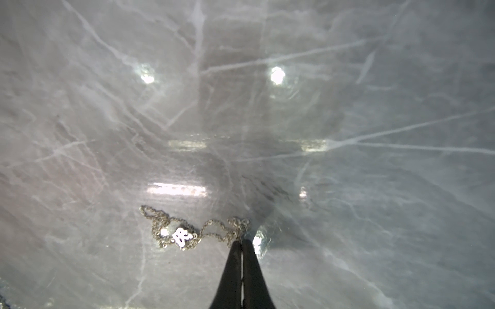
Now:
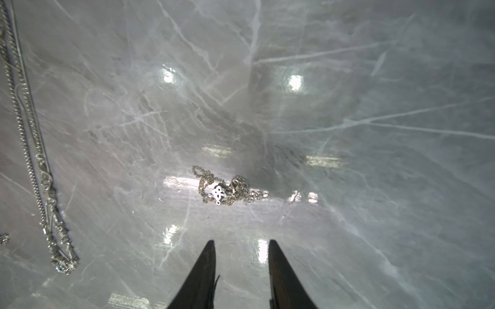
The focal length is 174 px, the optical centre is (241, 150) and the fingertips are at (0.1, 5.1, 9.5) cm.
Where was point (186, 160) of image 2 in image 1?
[131, 198]
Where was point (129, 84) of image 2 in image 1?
[35, 107]
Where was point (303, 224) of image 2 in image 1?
[284, 262]
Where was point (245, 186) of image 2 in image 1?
[211, 226]
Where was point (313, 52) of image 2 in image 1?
[279, 55]
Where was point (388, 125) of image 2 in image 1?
[379, 145]
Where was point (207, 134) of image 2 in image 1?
[153, 166]
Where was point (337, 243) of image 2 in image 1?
[324, 279]
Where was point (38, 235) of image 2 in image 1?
out of view
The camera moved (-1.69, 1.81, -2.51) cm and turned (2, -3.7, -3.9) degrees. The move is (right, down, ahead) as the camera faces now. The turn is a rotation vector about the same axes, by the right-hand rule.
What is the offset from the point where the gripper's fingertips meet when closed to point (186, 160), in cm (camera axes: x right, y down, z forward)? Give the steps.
Same point in image 1: (131, 198)
Lens distortion: small
Corrected for the turn = (131, 198) rotated by (-2, 3.7, 3.9) degrees = (142, 196)
Disparity in x = 142 - 186 = -44 px
Pixels from centre = 142 - 241 = -99 px
Depth = (focal length · move right - pixels from centre · move ahead) / disparity = (174 · (-1.69) - (-99) · (-2.51)) / (-44) = (-294.06 - 248.49) / (-44) = -542.55 / (-44) = 12.3 cm
Right of the camera = (x - centre x) · depth / focal length = (186 - 241) · 12.3 / 174 = -3.9 cm
Down from the camera = (y - centre y) · depth / focal length = (160 - 150) · 12.3 / 174 = 0.7 cm
From the fingertips = (right, down, depth) - fingertips = (-3.9, 0.7, 12.3) - (0.1, 5.1, 9.5) = (-4.0, -4.4, 2.8) cm
Would closing now pinch that exact spot? no
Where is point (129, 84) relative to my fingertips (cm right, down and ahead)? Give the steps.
Same point in image 1: (35, 107)
Lens distortion: small
Corrected for the turn = (35, 107) rotated by (-2, 3.7, 3.9) degrees = (65, 104)
Disparity in x = 65 - 129 = -64 px
Pixels from centre = 65 - 241 = -176 px
Depth = (focal length · move right - pixels from centre · move ahead) / disparity = (174 · (-1.69) - (-176) · (-2.51)) / (-64) = (-294.06 - 441.76) / (-64) = -735.82 / (-64) = 11.5 cm
Right of the camera ≈ -7.5 cm
Down from the camera ≈ -4.1 cm
From the fingertips = (right, down, depth) - fingertips = (-7.5, -4.1, 11.5) - (0.1, 5.1, 9.5) = (-7.6, -9.2, 2.0) cm
Would closing now pinch that exact spot? no
